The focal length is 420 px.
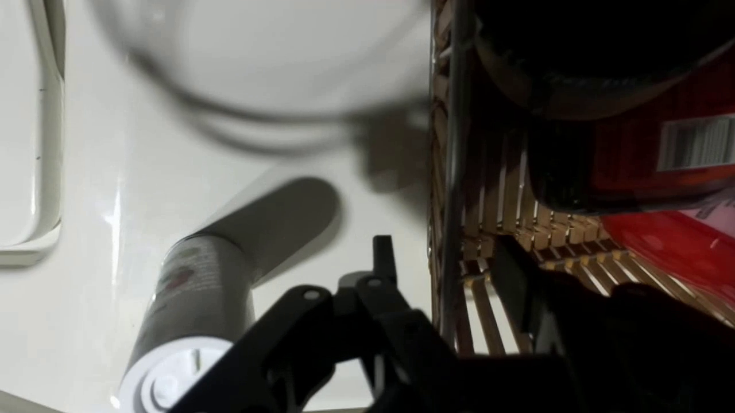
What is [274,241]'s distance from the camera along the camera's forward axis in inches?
8.58

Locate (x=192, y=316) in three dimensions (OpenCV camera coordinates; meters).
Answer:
(-0.057, 0.035, 0.135)

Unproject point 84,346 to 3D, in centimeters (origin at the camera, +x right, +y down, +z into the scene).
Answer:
(-14.2, 6.9, 21.0)

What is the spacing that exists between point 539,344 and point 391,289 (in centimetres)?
4.5

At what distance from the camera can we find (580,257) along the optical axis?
0.260 metres

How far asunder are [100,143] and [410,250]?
162 millimetres

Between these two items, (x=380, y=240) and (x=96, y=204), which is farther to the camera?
(x=96, y=204)

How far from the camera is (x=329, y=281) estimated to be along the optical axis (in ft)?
0.768

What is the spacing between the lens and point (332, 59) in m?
0.200

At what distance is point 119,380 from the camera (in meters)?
0.219

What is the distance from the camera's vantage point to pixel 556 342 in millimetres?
99

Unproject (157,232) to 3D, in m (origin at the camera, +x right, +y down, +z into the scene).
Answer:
(-0.101, 0.011, 0.201)

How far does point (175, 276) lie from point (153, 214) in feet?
0.158

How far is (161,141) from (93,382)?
13.1 centimetres

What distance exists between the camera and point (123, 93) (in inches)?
7.12

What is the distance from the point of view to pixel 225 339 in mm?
129

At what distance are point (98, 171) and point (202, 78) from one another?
0.062 m

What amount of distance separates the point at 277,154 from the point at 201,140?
3.4 cm

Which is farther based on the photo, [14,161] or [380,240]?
[14,161]

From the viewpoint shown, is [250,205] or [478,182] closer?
[250,205]

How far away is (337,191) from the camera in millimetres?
220

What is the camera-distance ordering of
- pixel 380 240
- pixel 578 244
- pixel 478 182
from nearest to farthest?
pixel 380 240
pixel 478 182
pixel 578 244

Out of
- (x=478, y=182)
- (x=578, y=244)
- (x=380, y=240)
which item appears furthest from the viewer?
(x=578, y=244)
